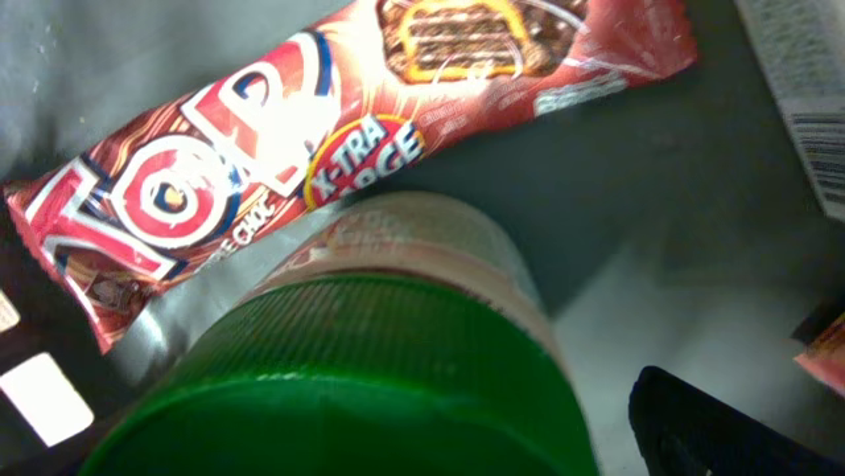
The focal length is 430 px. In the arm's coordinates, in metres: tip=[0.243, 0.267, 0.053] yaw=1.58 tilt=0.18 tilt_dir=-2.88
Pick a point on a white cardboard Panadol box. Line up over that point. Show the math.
White cardboard Panadol box: pixel (796, 27)
Spot straight below the gripper: (427, 319)
Error right in the picture ≈ 0.082 m
Error up in the picture ≈ 0.078 m
Picture right, in the arm's axes = (cos(yaw), sin(yaw)) = (cos(1.58), sin(1.58)) = (-0.009, 1.000)
Picture up, in the arm's axes = (-sin(yaw), cos(yaw)) = (-1.000, -0.009)
Move = error right × picture right + error up × picture up = 0.082 × (-0.009, 1.000) + 0.078 × (-1.000, -0.009) = (-0.079, 0.081) m
Target = tip + move = (0.243, 0.267) + (-0.079, 0.081) = (0.164, 0.348) m
Distance to move = √((-0.079)² + 0.081²) = 0.113 m
Lined up before moving (within 0.02 m)? 0.113 ≥ 0.02, so no
